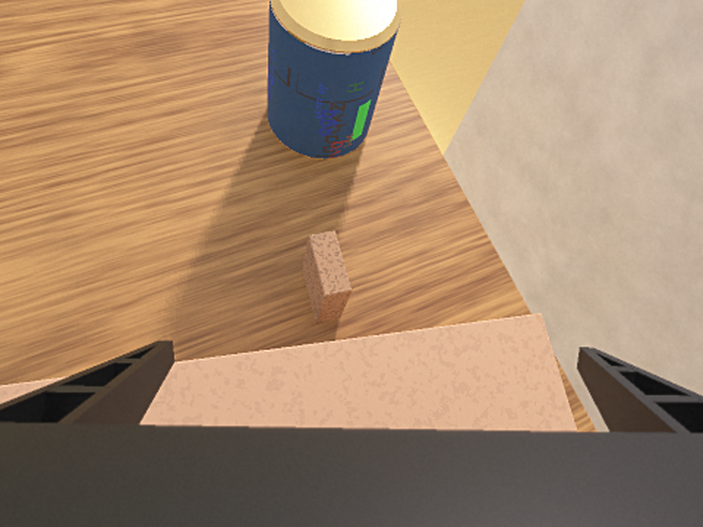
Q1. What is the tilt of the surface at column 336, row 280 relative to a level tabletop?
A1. 0 degrees

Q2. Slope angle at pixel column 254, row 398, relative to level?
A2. 0 degrees

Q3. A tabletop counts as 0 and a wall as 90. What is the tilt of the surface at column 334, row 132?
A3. 90 degrees

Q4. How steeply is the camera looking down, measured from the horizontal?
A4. 65 degrees

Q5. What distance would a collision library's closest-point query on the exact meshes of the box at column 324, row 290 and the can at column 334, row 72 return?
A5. 7.8 cm

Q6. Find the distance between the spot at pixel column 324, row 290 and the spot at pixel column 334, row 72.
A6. 12.2 cm

